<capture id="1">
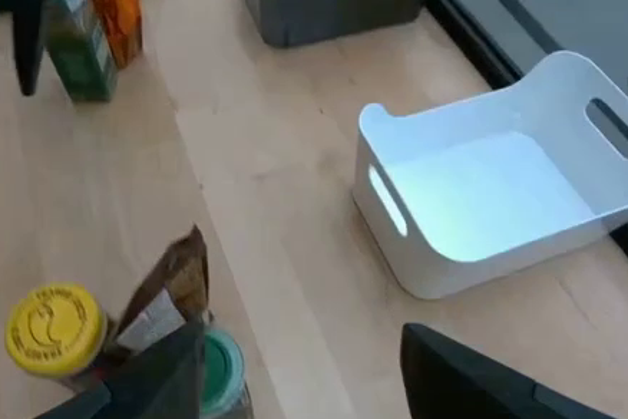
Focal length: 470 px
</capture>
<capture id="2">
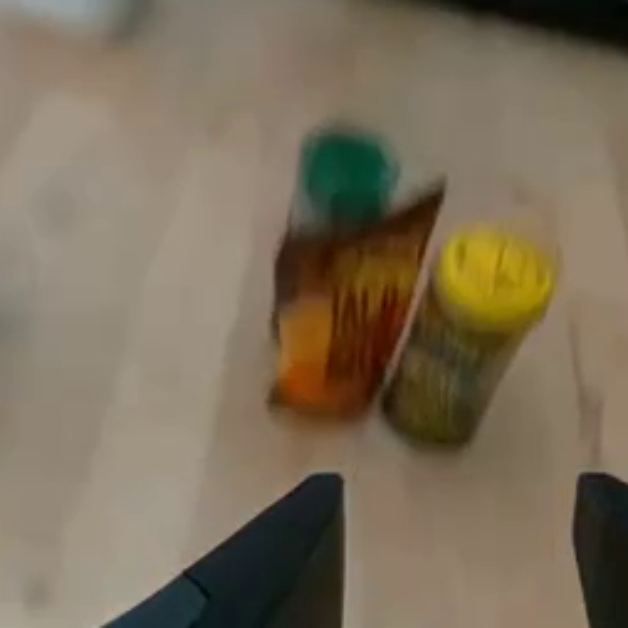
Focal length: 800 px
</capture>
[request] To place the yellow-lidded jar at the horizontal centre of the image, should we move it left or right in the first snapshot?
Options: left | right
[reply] right
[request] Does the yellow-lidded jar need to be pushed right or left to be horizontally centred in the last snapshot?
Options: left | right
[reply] left
